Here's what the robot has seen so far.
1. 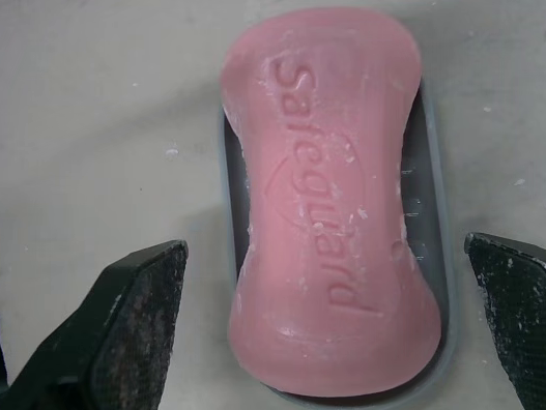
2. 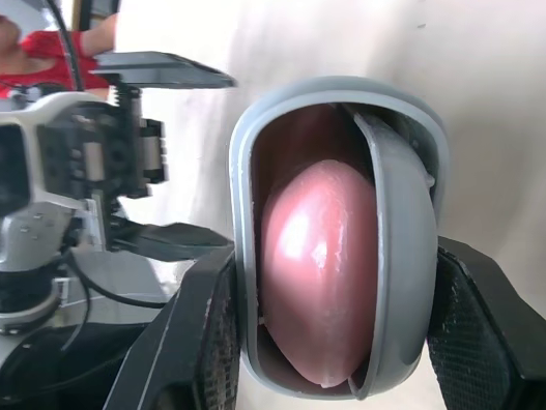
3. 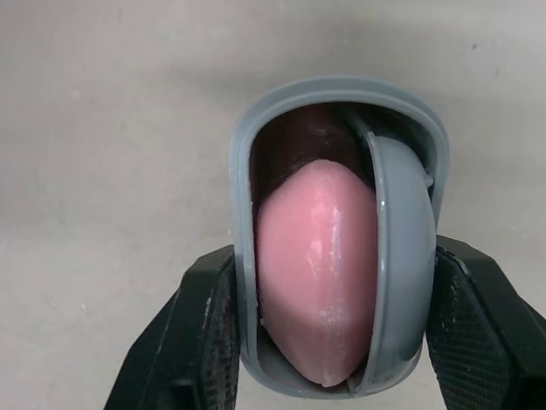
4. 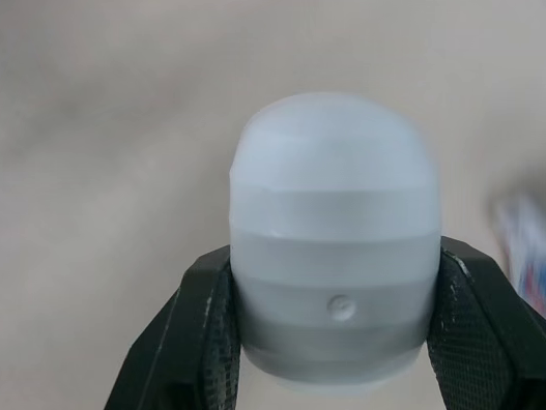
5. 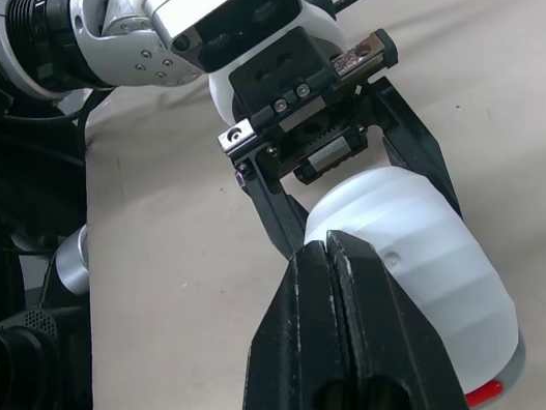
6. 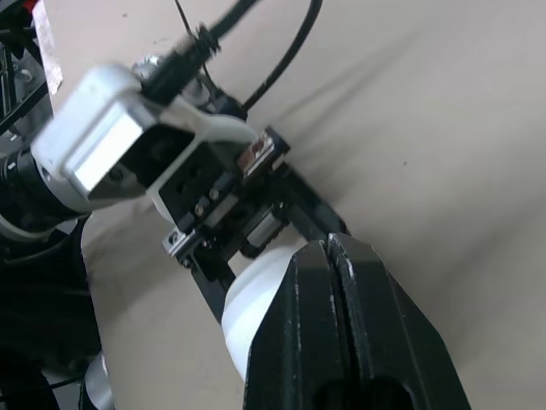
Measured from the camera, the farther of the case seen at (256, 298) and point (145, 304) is point (145, 304).
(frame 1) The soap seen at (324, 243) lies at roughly eighty-two millimetres from the camera.
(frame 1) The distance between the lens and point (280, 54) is eighty-six millimetres.
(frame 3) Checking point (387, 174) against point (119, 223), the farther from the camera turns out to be point (119, 223).
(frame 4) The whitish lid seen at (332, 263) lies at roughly seventy-one millimetres from the camera.
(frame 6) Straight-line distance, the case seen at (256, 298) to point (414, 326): seventy-five millimetres.
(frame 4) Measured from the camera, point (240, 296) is eighty millimetres away.
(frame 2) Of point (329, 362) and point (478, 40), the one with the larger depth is point (478, 40).
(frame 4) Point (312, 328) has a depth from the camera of seventy-four millimetres.
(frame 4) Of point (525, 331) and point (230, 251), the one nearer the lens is point (525, 331).
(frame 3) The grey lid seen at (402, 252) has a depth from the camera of sixty-eight millimetres.
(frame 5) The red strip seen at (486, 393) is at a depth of ninety-five millimetres.
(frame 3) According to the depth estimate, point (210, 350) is sixty-five millimetres from the camera.
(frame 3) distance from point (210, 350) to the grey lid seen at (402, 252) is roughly thirty-six millimetres
